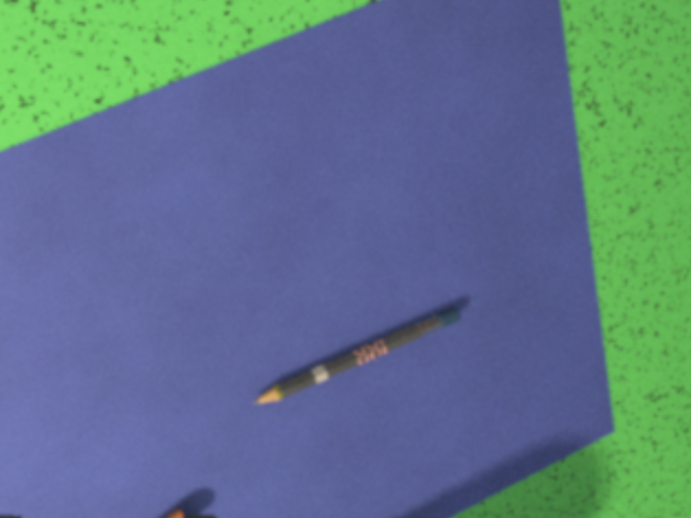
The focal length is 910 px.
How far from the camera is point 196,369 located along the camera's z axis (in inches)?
16.97

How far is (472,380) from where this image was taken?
0.516 m

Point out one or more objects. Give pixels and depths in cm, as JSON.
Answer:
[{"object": "pencil", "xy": [360, 356], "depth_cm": 46.4}]

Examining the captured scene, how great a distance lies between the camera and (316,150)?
41.6 centimetres

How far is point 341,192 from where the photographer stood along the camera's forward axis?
0.431m

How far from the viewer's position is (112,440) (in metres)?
0.424

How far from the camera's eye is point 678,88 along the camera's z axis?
504 millimetres

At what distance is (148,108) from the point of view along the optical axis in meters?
0.370

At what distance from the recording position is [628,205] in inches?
20.45
